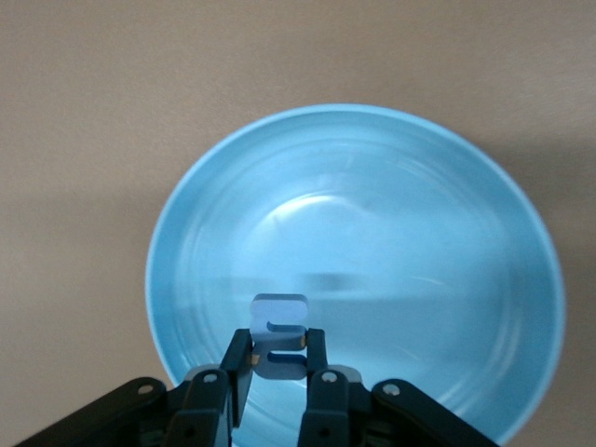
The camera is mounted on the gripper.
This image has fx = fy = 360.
Of the two, the surface at (66, 40) and the blue plate at (447, 186), the farther is the surface at (66, 40).
Of the two, the surface at (148, 387) and the surface at (489, 250), the farther is the surface at (489, 250).
Of the two, the surface at (59, 352) and the pale blue letter at (279, 315), the farther is the surface at (59, 352).
Of the two, the surface at (532, 96) and the surface at (545, 424), the farther is the surface at (545, 424).
The surface at (385, 316) lies at roughly 7.5 inches from the camera.
